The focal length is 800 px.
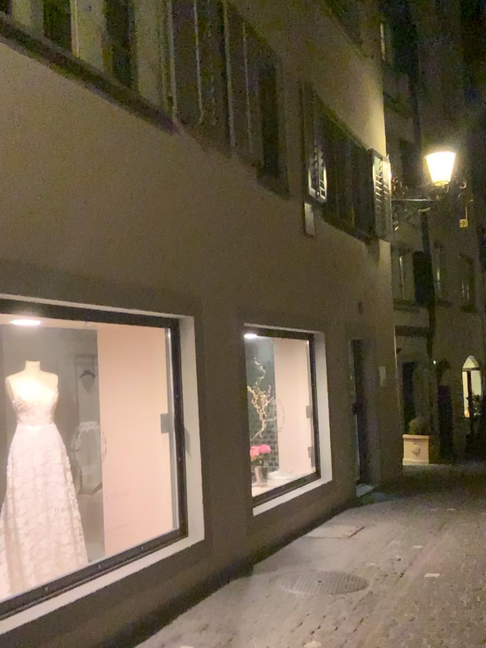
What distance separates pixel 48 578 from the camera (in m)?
4.61

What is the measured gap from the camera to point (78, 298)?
4772 mm

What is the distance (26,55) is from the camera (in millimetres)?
4487

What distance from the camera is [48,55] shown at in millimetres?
4695

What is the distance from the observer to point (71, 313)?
188 inches

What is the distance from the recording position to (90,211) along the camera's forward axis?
16.3 ft
